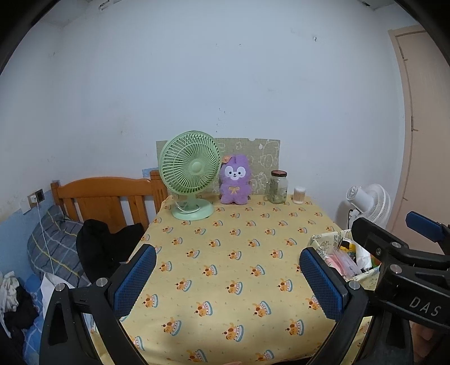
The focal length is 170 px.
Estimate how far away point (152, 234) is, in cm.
53.9
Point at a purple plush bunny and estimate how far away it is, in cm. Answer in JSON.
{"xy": [235, 173], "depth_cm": 74.7}
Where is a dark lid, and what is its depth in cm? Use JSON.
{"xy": [277, 173], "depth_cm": 73.3}
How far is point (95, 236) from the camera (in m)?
0.660
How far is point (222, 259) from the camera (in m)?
0.443
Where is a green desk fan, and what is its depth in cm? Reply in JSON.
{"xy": [189, 159], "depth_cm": 52.0}
